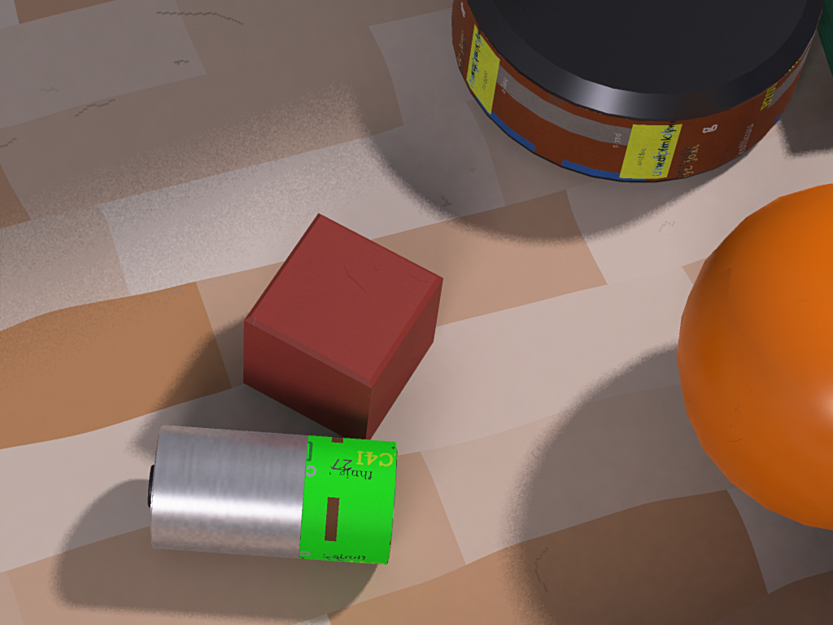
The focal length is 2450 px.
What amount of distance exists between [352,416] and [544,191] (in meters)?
0.081

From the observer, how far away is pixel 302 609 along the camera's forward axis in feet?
1.703

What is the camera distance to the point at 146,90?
58.0cm

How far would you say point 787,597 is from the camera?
1.731ft

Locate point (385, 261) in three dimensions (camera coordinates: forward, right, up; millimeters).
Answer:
(525, -7, 11)

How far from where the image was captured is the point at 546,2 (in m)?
0.557

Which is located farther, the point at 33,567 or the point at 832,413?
the point at 33,567

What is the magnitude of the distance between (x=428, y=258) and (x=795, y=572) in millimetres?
110

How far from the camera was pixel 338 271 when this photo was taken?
1.718 feet

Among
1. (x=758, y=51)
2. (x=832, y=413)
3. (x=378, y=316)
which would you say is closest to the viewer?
(x=832, y=413)

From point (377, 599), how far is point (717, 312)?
9.5cm

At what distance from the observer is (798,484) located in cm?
49.6

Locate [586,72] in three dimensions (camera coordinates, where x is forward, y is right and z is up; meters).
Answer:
(0.548, 0.038, 0.054)

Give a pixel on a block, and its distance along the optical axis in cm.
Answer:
(341, 329), 51.7 cm

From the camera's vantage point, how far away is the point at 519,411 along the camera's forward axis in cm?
54.5

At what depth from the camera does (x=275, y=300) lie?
519 mm

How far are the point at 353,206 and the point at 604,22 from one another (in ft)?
0.235

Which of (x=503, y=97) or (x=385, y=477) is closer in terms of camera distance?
(x=385, y=477)
